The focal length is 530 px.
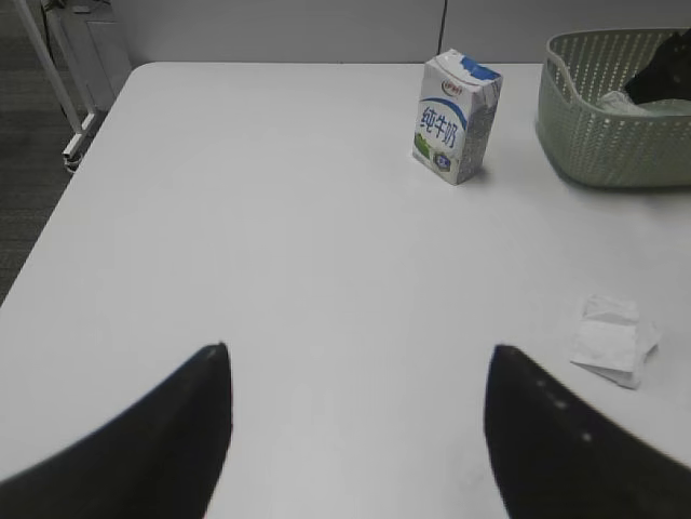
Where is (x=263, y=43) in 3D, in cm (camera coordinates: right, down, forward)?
(-10.5, -24.8, 66.0)

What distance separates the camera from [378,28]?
639 millimetres

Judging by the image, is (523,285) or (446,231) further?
(446,231)

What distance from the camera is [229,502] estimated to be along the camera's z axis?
326 millimetres

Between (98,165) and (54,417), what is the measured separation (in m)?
0.27

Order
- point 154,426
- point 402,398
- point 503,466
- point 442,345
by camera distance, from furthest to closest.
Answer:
1. point 442,345
2. point 402,398
3. point 503,466
4. point 154,426

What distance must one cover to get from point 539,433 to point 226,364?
0.206 feet

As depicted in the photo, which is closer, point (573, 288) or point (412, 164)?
point (573, 288)

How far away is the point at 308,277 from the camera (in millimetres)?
444

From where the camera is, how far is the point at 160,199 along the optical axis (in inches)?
20.02

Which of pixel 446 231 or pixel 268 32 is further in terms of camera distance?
pixel 268 32

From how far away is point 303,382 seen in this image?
379mm

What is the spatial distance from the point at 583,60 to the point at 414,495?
46.1 cm

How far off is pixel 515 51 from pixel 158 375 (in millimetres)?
551

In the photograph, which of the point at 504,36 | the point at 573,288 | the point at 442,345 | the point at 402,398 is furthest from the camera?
the point at 504,36

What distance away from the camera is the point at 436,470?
0.34 metres

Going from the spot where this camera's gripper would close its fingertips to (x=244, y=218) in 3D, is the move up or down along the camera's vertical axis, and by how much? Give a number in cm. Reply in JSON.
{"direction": "up", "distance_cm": 5.6}

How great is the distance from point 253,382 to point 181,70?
447 mm

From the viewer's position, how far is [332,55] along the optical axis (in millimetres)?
668

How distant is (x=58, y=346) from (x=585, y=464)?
1.354ft

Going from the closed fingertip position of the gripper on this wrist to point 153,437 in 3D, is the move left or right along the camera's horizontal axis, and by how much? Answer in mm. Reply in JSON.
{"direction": "left", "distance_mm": 31}

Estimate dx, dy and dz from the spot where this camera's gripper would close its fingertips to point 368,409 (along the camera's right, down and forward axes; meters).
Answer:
(0.011, 0.081, 0.245)

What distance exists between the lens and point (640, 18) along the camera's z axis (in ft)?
2.05

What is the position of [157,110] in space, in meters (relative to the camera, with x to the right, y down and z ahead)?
(-0.219, -0.152, 0.607)

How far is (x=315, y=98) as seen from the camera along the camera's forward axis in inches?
24.50

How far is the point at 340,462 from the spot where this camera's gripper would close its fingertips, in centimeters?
24.6

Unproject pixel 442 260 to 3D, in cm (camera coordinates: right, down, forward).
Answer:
(8.0, 1.4, 45.6)
